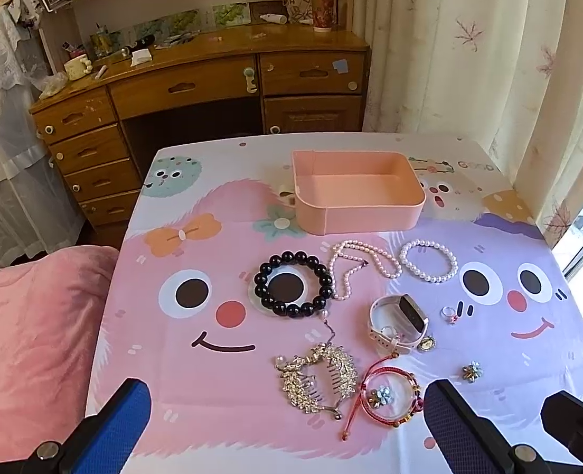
Query: does the camera sit more than 10 centimeters from the gold hair comb near [319, 375]
Return a boolean.
Result: true
Query: Estimate the camera's range to the empty pink box near [356, 191]. Give it in centimeters.
Result: 48.0 centimeters
Query: Work out how far the white watch near [398, 323] is from the camera's viewpoint. Give it in centimeters.
Result: 33.4 centimeters
Query: What's the z-distance of the flower brooch near [472, 371] from the camera in centimeters?
Result: 28.8 centimeters
Query: How far into the scene is the wooden desk near [206, 85], counting from the camera in centimeters?
Result: 93.2 centimeters
